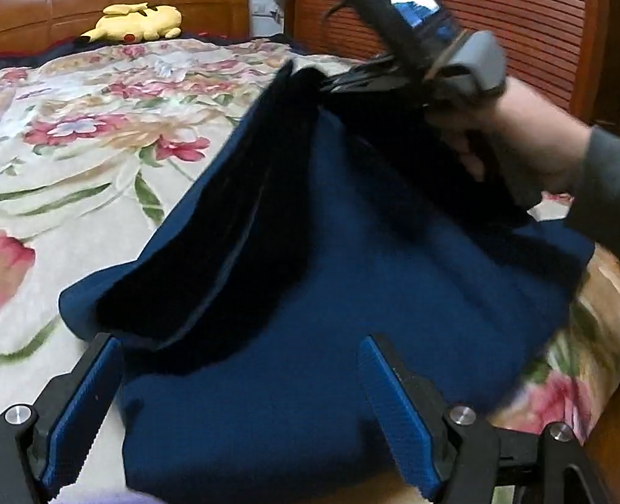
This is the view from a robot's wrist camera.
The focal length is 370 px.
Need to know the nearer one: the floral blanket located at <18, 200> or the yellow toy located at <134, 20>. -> floral blanket
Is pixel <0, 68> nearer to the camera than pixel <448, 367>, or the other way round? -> pixel <448, 367>
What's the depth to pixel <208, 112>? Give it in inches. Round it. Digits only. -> 25
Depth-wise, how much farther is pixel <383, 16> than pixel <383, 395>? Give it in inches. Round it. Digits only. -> 3
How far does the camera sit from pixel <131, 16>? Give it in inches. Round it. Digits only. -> 48
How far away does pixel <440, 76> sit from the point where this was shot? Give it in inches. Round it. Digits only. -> 7
